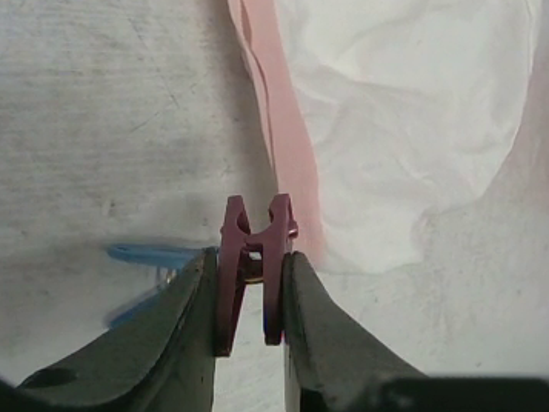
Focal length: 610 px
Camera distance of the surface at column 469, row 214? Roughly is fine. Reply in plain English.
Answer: The surface at column 469, row 214 sits about 0.33m away.
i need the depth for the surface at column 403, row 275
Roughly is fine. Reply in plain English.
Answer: Somewhere near 0.30m.
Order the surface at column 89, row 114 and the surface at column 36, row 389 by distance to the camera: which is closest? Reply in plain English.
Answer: The surface at column 36, row 389, by the look of it.
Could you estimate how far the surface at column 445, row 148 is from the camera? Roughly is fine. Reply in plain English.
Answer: I'd estimate 0.30m.
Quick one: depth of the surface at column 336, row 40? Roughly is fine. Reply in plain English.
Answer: Estimated at 0.24m.
